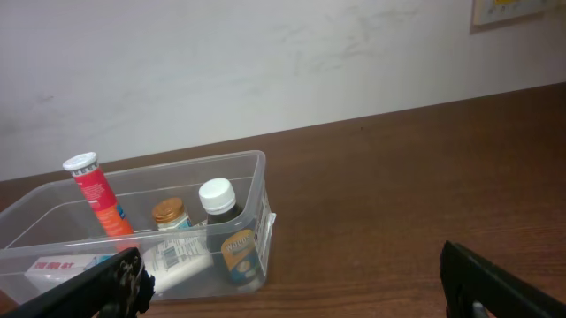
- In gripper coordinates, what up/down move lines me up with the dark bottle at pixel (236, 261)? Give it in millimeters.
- down: 129 millimeters
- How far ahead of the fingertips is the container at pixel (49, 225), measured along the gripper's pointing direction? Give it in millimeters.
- 237 millimeters
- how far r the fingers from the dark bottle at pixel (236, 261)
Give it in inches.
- 7.4 inches
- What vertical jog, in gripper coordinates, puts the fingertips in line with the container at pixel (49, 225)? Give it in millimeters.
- down: 172 millimeters
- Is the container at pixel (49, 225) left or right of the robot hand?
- left
